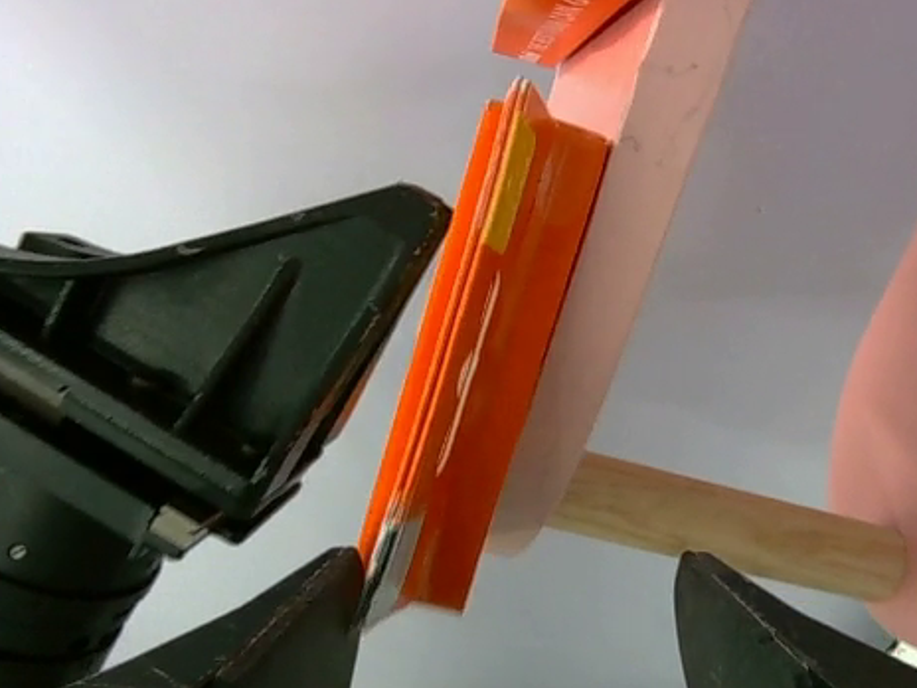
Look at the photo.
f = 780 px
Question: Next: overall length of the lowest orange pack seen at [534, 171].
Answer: about 0.092 m

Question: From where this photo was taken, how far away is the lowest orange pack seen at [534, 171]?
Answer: about 0.133 m

